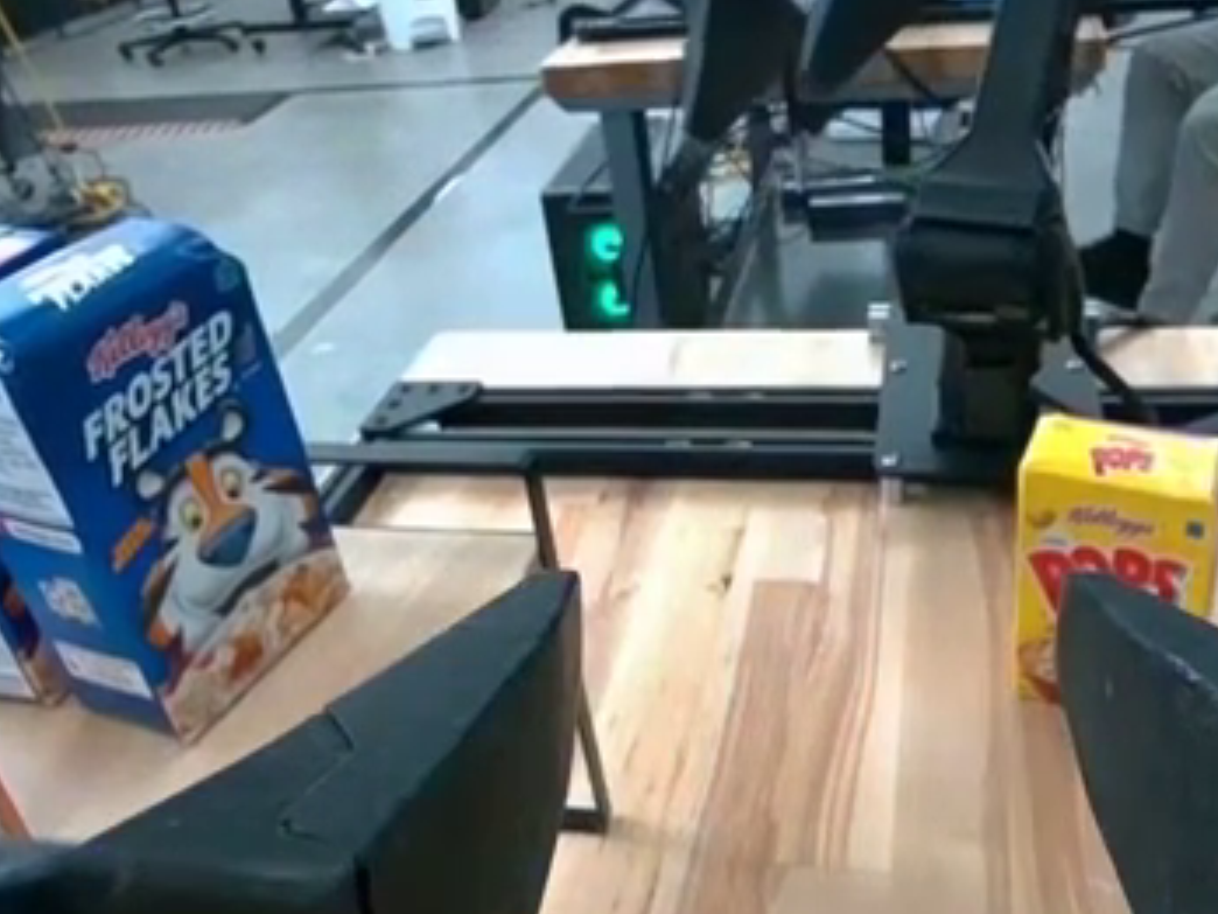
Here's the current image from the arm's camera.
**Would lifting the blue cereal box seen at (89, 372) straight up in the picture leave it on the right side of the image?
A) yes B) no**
B)

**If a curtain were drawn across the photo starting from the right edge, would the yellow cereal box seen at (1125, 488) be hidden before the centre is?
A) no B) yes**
B)

